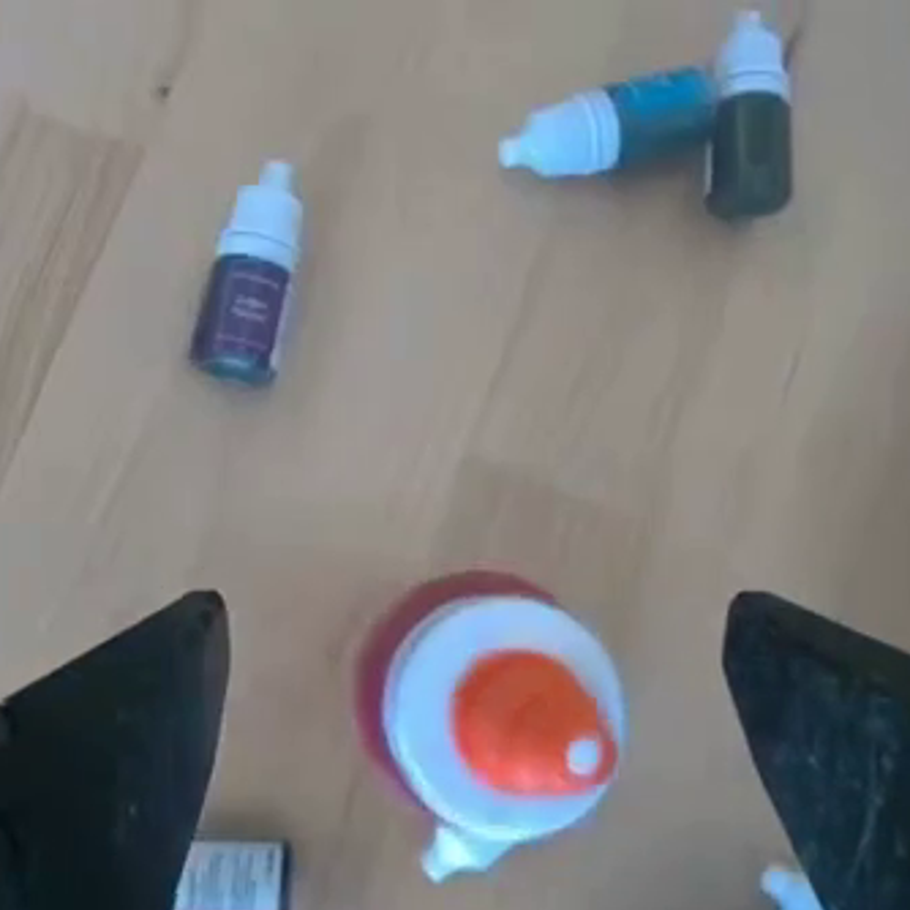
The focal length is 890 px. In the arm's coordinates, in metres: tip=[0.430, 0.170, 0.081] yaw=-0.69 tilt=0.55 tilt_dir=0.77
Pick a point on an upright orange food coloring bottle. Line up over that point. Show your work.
Upright orange food coloring bottle: pixel (494, 715)
Going straight down, the gripper lands at: (463, 639)
Offset right in the picture: about 0.000 m
Offset up in the picture: about -0.008 m
Picture right, in the arm's axes = (cos(yaw), sin(yaw)) = (cos(-0.69), sin(-0.69)) = (0.771, -0.637)
Picture up, in the arm's axes = (-sin(yaw), cos(yaw)) = (0.637, 0.771)
Move = offset right * picture right + offset up * picture up = 0.000 * (0.771, -0.637) + (-0.008) * (0.637, 0.771) = (-0.005, -0.006) m
New position = tip + move = (0.430, 0.170) + (-0.005, -0.006) = (0.425, 0.164) m
Distance to move = sqrt((-0.005)^2 + (-0.006)^2) = 0.008 m
Lined up before moving (within 0.02 m)? 0.008 < 0.02, so yes
